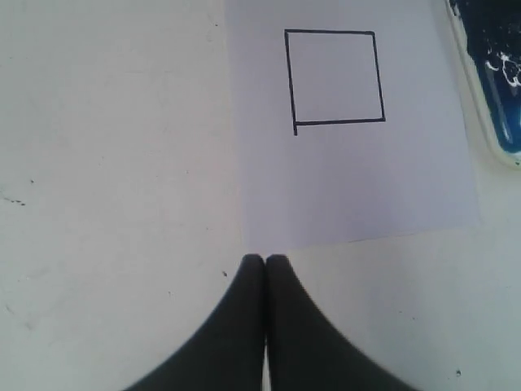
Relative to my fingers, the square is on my right.
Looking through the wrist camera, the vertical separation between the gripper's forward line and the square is 3.2 cm up.
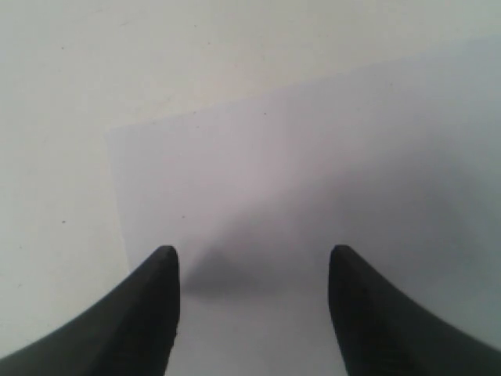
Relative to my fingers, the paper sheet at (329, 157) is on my right.
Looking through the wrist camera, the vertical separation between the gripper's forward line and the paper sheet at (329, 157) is 2.6 cm up.
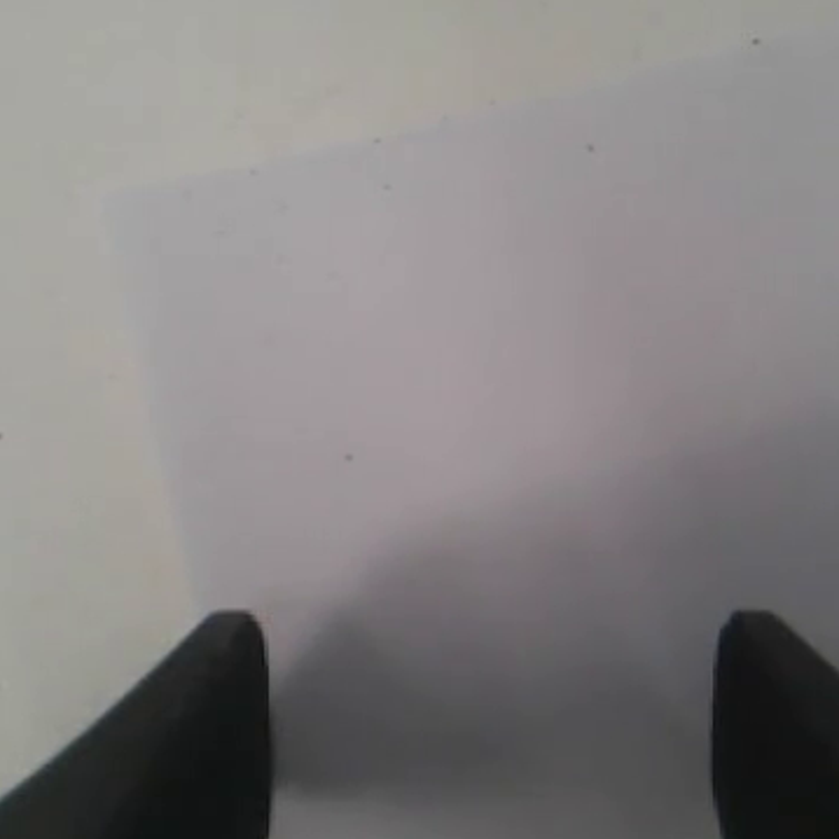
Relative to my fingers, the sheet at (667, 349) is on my right.
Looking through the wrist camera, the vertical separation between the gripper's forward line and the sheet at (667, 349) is 2.8 cm up.
